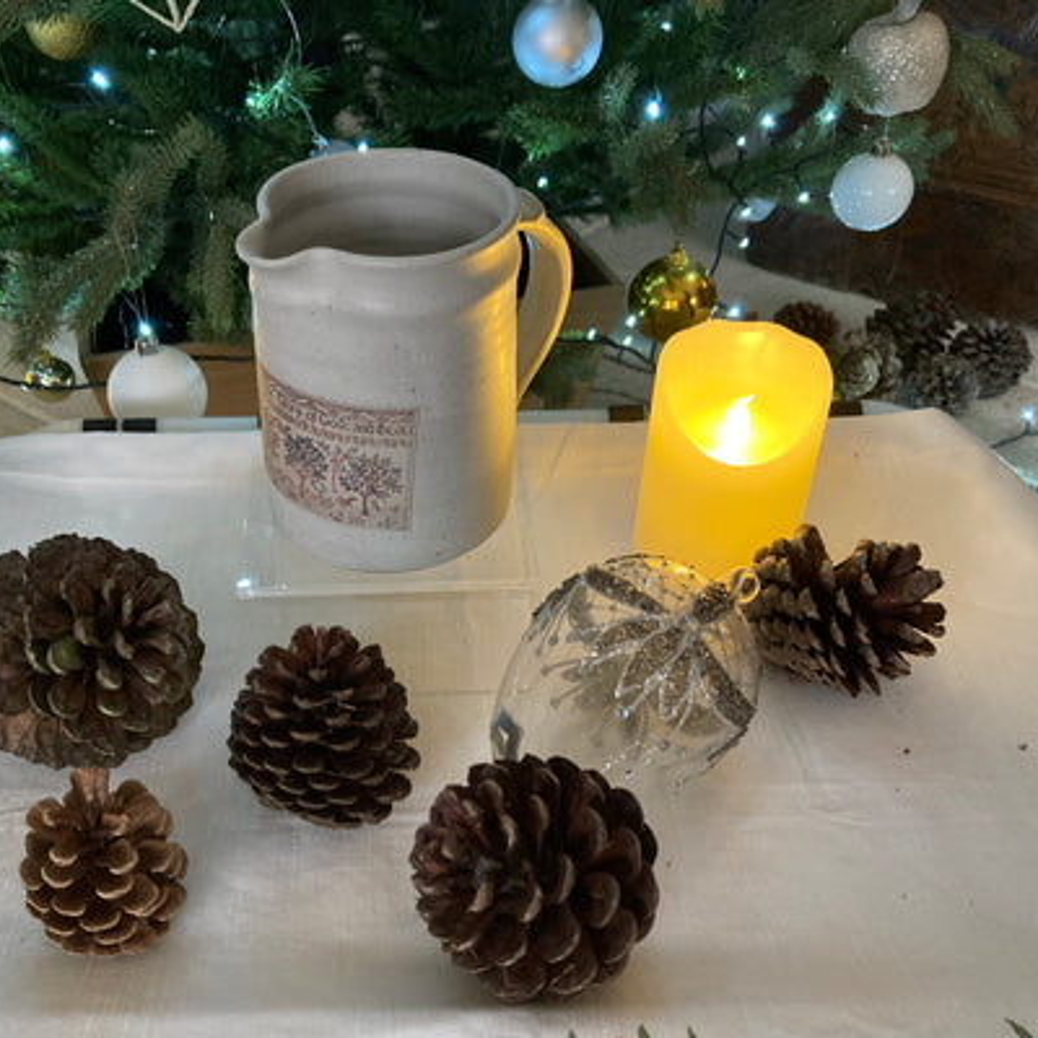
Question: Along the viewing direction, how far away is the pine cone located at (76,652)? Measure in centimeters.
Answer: 55.1

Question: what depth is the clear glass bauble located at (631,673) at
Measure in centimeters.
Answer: 56.2

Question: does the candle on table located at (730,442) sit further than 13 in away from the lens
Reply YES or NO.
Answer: YES.

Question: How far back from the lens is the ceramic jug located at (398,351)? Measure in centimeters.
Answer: 55.3

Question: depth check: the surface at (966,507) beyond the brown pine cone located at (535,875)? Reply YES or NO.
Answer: YES.

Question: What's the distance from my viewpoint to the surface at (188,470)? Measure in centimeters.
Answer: 70.3

